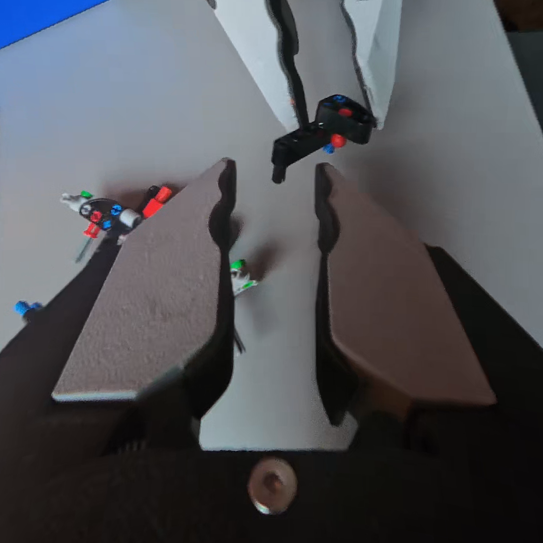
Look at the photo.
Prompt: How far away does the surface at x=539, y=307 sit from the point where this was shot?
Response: 16.0 centimeters

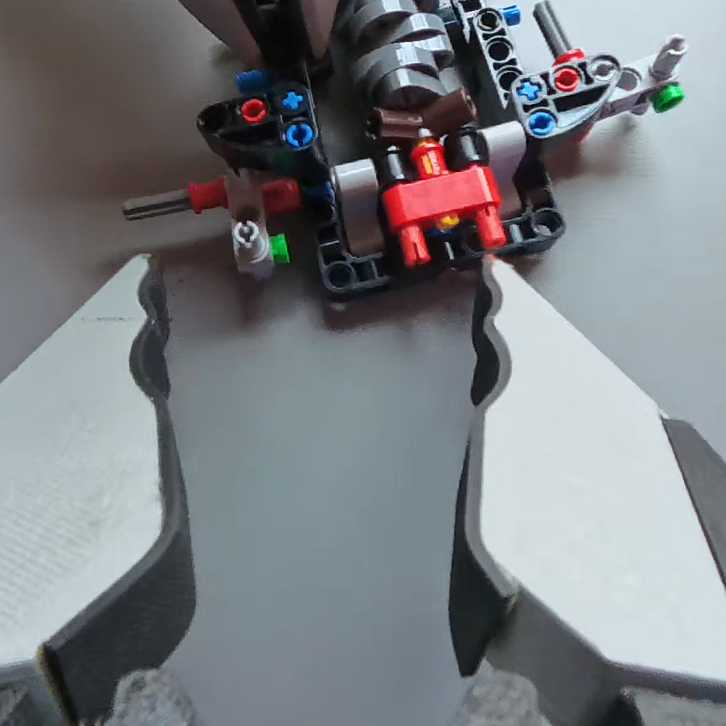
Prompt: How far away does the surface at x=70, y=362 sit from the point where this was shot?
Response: 9.8 centimeters

